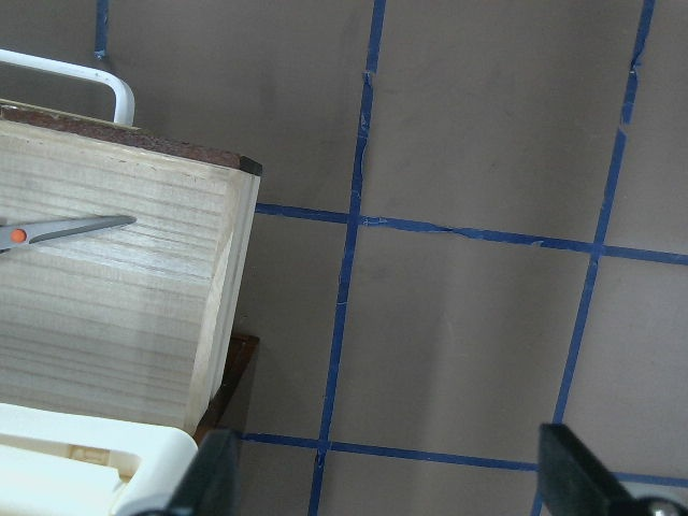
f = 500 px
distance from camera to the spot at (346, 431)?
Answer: 523mm
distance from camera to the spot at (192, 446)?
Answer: 287mm
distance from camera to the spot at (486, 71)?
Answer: 451mm
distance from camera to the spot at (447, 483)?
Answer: 535mm
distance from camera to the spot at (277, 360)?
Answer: 508mm
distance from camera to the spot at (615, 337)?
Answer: 502mm
